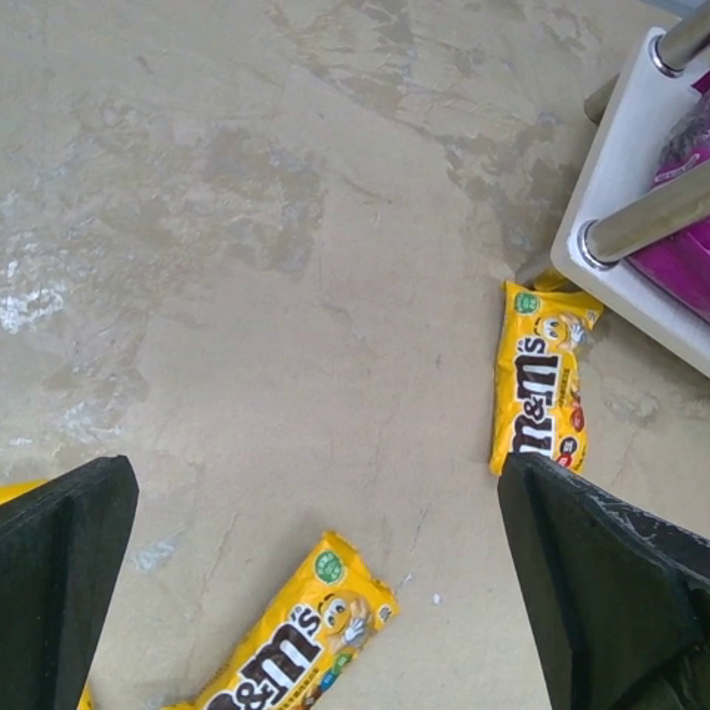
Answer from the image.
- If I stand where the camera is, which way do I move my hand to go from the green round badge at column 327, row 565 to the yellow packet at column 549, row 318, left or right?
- Right.
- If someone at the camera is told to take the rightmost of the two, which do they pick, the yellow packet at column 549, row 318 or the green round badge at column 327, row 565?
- The yellow packet.
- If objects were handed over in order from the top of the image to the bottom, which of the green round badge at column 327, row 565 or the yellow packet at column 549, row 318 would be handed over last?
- The green round badge.
